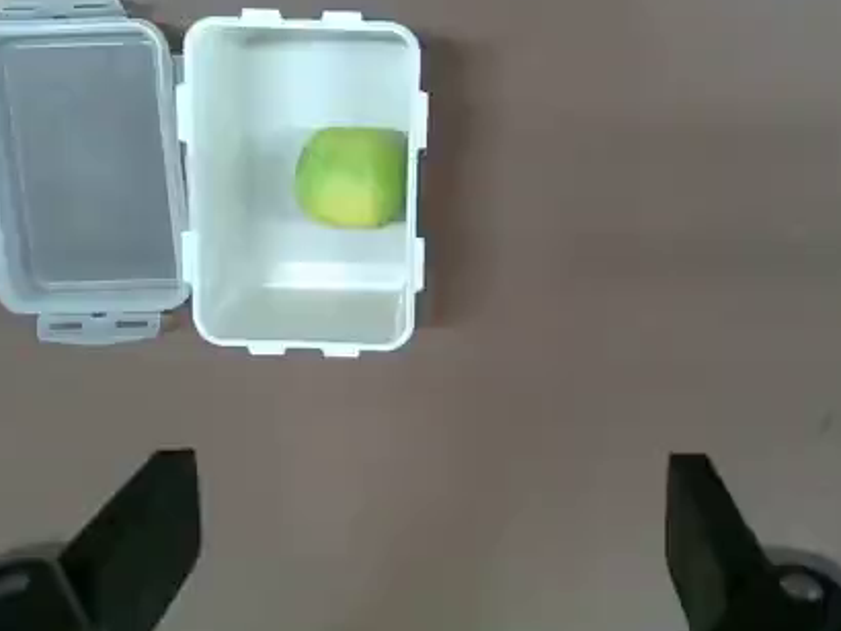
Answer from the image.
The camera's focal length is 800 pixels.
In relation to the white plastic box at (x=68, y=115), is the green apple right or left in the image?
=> right
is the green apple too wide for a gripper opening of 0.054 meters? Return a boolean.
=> true
